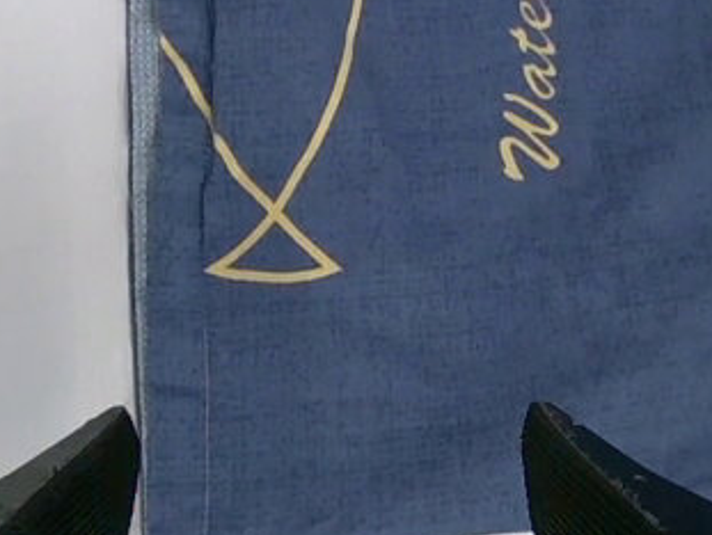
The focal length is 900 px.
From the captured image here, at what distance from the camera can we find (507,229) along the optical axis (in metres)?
0.352

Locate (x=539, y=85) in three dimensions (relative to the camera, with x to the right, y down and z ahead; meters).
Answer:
(0.073, -0.072, 0.364)

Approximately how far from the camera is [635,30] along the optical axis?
0.379m

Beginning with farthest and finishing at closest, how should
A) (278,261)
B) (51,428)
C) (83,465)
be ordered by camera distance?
(278,261)
(51,428)
(83,465)

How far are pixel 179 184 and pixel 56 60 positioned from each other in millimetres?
62

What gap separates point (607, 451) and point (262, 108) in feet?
0.795

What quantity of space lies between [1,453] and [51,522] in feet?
0.720

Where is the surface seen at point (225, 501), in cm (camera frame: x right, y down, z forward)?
(-4.7, 8.4, 31.5)

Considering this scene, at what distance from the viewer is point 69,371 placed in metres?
0.311

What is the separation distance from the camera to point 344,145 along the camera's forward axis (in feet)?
1.117

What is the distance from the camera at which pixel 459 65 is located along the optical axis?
0.357 metres

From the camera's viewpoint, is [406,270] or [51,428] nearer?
[51,428]

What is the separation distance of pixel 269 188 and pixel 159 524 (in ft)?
0.418

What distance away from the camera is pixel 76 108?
1.059ft

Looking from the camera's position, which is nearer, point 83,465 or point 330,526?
point 83,465

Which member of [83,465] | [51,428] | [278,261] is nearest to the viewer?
[83,465]

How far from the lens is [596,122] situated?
369 millimetres

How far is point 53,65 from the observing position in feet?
1.058

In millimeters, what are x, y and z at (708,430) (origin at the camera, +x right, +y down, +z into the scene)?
(141, 66, 357)

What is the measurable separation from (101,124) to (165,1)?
0.170 ft

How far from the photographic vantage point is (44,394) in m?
0.308

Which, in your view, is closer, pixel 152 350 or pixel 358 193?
pixel 152 350
